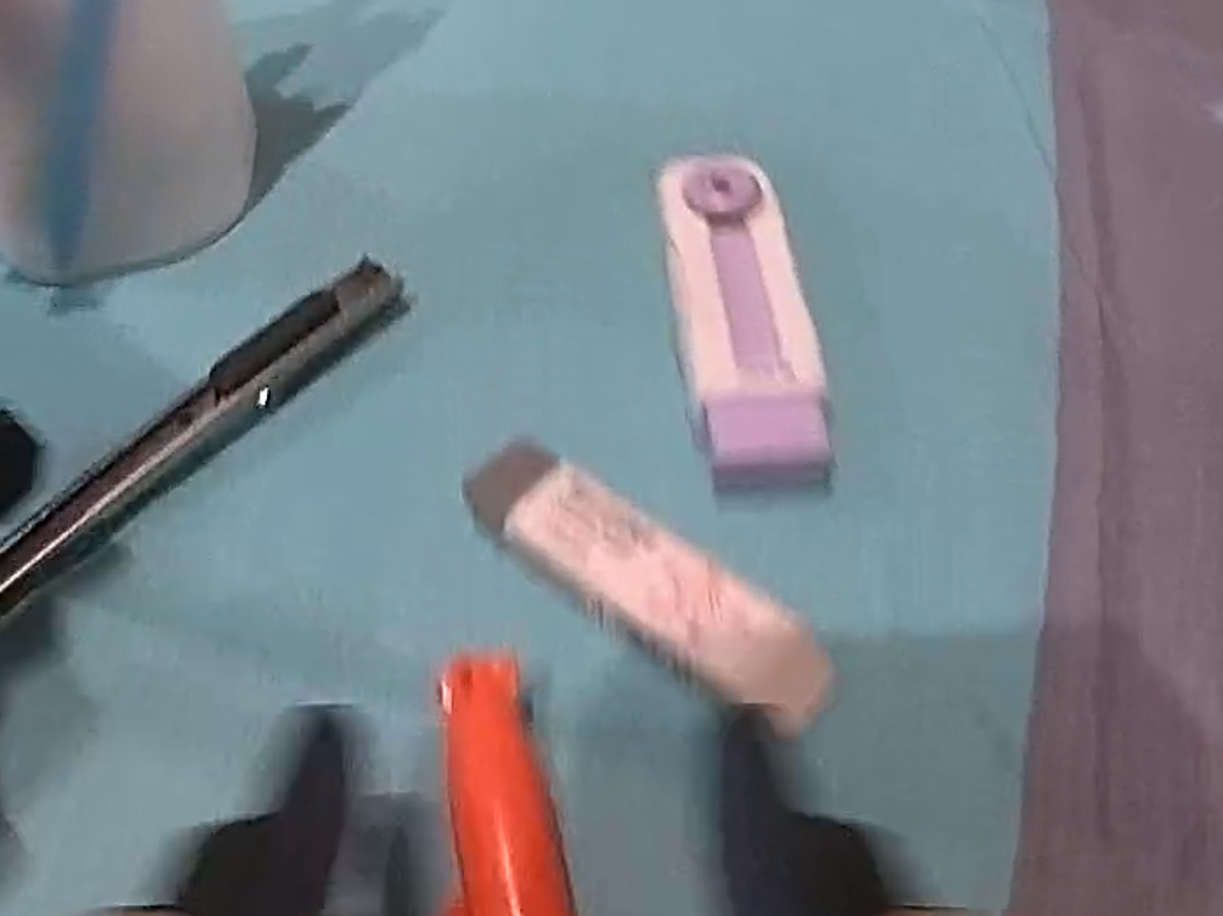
open gripper how much for the purple-and-white correction tape, in cm? Reply in plain English.

The purple-and-white correction tape measures 2.4 centimeters across.

distance from camera to the purple-and-white correction tape, in cm? Reply in plain English.

The z-distance from the camera to the purple-and-white correction tape is 18.5 centimeters.

